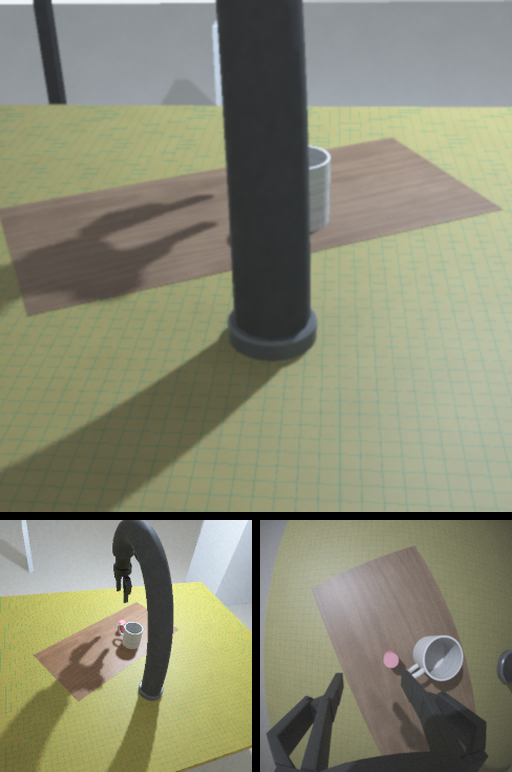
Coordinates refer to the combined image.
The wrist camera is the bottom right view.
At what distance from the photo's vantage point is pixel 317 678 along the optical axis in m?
0.336

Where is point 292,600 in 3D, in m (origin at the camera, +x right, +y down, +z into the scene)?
(-0.236, -0.120, 0.326)

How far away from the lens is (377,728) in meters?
0.344

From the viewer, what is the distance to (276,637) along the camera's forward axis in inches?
12.98

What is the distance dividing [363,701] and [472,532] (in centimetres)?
57.2

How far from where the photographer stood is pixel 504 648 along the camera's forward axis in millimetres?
342

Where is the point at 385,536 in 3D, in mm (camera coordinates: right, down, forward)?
(11, -277, 323)

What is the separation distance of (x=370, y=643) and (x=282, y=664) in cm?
24.0

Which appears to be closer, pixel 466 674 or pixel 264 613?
pixel 466 674

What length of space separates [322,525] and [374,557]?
20.1cm

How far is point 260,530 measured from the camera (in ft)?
3.117

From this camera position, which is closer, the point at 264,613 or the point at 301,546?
the point at 301,546

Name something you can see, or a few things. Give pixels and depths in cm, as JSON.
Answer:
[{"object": "cylinder", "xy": [390, 659], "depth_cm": 28.8}, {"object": "mug", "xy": [437, 657], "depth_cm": 33.4}]

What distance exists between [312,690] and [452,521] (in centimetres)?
62.2

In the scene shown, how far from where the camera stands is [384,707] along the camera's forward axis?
13.45 inches

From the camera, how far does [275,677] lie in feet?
1.097

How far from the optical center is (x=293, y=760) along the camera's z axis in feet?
1.144

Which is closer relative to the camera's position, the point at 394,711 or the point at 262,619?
the point at 394,711
